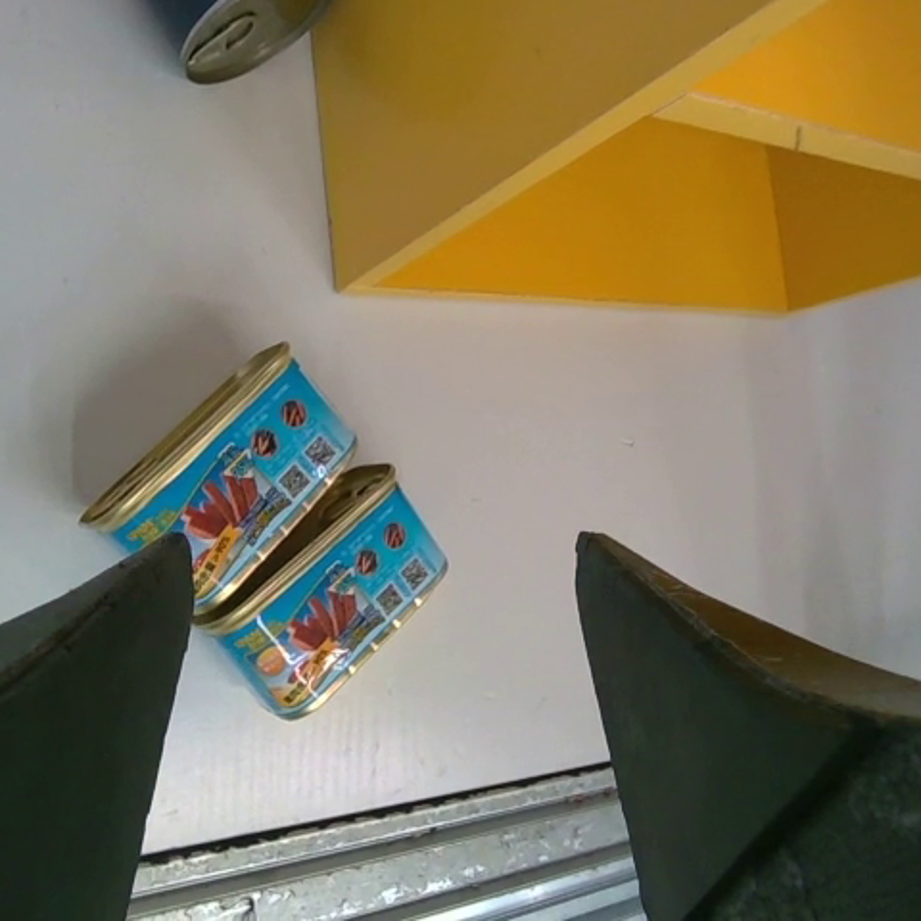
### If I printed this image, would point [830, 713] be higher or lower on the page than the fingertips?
Lower.

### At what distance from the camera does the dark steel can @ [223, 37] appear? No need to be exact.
30 cm.

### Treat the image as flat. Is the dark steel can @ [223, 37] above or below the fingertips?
Above.

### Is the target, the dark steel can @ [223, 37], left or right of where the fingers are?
Left.

